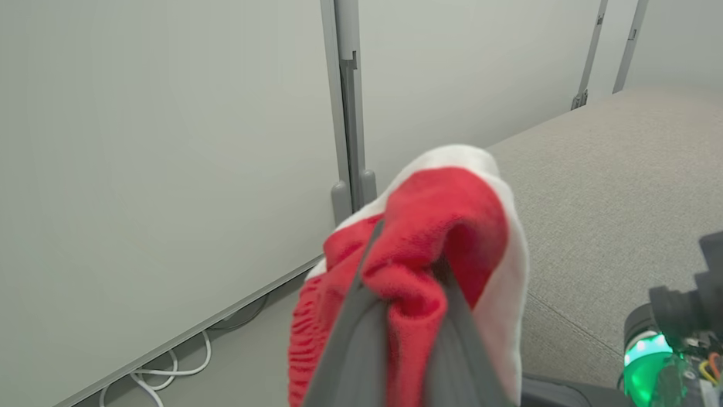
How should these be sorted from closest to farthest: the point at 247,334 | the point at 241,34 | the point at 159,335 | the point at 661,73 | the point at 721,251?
the point at 721,251
the point at 241,34
the point at 159,335
the point at 247,334
the point at 661,73

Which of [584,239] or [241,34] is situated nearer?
[584,239]

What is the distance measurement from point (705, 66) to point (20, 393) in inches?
68.70

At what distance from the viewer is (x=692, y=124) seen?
0.65m

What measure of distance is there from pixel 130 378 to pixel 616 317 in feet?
2.66

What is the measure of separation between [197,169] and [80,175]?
5.70 inches

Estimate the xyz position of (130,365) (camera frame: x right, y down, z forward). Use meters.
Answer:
(-0.392, 0.278, 0.688)

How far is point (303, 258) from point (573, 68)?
1138 millimetres

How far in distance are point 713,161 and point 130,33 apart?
87.1 centimetres

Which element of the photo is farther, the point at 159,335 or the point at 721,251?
the point at 159,335

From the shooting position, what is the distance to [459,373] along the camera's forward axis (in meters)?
0.06

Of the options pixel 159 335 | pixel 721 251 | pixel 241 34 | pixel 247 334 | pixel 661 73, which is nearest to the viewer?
pixel 721 251

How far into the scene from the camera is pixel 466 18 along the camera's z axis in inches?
32.99

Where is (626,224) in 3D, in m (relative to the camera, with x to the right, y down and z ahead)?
(0.329, 0.026, 0.426)

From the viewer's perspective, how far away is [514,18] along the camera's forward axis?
943mm

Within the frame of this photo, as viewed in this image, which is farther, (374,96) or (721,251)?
(374,96)

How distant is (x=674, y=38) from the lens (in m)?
1.05

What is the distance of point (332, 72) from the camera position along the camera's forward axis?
2.295 feet

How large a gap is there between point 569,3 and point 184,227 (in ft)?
3.90

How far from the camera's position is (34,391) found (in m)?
0.60

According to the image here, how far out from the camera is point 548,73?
116.0 centimetres

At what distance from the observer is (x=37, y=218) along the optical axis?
1.713 ft

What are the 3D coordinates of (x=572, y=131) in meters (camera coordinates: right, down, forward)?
(0.412, -0.142, 0.685)
